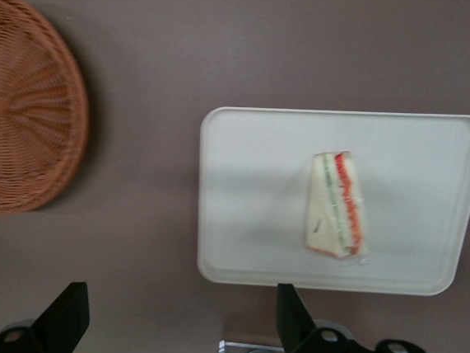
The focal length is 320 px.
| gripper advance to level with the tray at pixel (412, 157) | 28.2 cm. |
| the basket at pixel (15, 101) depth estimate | 44.7 cm. |
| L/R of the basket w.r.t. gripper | Left. |
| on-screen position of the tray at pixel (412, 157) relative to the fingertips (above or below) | Above. |
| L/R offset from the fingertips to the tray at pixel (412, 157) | Right 29.4 cm. |
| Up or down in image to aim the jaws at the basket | Up. |
